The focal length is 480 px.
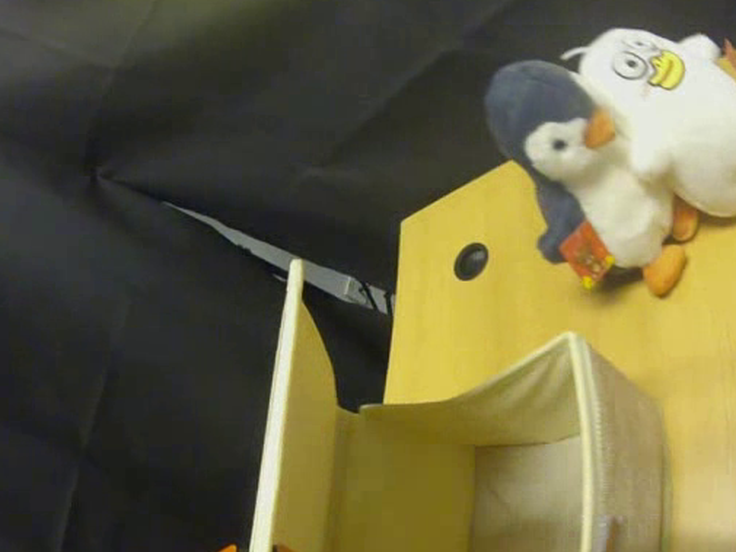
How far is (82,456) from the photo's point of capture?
621mm

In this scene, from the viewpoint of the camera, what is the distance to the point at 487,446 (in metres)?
0.42

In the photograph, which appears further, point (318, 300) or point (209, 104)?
point (318, 300)

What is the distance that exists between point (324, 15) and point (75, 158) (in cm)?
59.9

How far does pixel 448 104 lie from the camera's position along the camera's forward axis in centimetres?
64.3

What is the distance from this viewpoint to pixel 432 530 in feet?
1.14

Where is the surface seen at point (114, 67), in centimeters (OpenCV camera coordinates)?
(-37.6, -41.6, 63.8)

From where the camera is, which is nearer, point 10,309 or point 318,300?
point 10,309

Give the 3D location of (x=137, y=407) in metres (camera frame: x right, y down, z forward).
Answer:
(-0.390, 0.252, 0.717)

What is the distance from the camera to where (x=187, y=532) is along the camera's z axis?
66.7cm

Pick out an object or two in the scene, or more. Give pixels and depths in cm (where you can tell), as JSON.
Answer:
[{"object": "grey penguin", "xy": [574, 165], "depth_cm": 31.1}, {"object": "white bird", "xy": [688, 114]}, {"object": "cream fabric storage box", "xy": [614, 514], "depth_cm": 18.8}]

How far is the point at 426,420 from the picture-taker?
351 mm

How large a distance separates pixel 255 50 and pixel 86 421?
72.8cm

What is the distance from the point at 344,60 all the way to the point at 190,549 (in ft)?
3.07

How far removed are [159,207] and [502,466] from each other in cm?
82.3

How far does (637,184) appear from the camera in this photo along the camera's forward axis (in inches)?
12.46

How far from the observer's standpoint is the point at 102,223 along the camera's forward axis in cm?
81.3

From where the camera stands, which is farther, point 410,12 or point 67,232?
point 67,232
